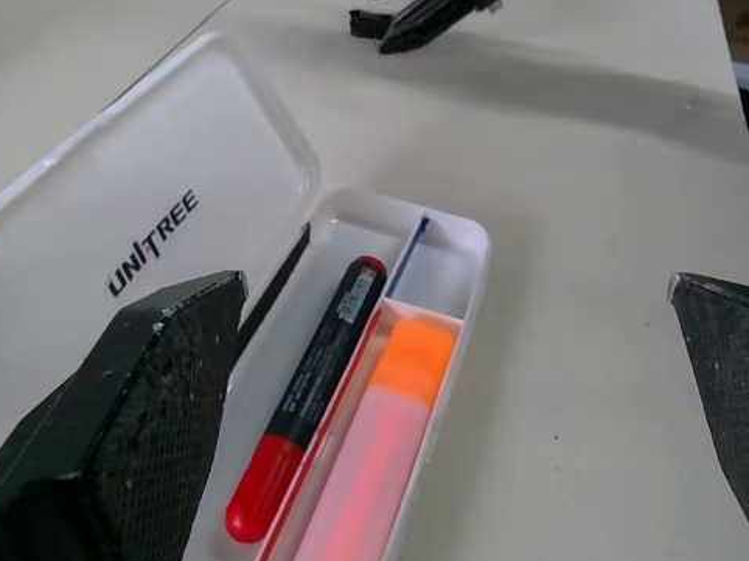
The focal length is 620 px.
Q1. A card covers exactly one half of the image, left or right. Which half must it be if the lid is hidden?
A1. Left

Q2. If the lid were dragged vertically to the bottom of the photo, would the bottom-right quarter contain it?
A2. No

